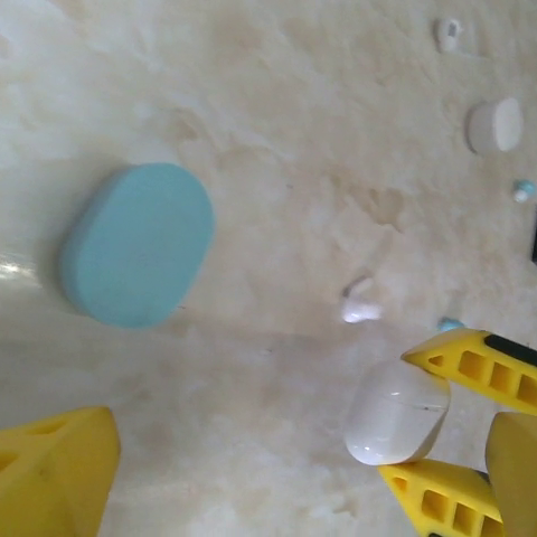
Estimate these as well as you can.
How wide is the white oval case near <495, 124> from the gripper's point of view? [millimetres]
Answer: 37 mm, roughly.
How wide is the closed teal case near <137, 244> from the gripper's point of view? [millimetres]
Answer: 44 mm, roughly.
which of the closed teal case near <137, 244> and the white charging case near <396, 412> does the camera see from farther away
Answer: The white charging case is deeper.
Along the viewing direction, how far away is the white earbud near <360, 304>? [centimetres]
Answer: Approximately 25.2 cm.
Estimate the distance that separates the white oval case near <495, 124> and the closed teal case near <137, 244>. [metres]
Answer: Best guess: 0.302 m.
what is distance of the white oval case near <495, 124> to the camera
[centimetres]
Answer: Roughly 34.0 cm from the viewpoint.
